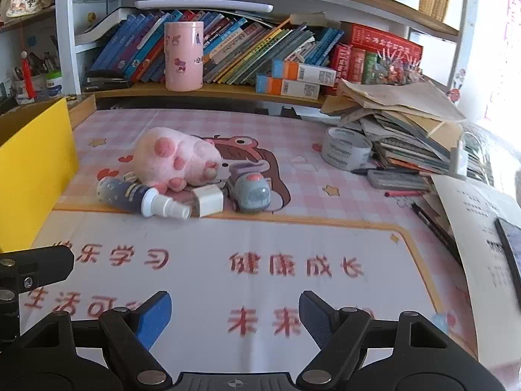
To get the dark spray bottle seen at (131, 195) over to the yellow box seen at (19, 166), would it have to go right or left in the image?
left
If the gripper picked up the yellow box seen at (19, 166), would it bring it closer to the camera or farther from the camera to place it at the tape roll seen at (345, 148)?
farther
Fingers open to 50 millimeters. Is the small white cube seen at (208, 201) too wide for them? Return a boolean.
false
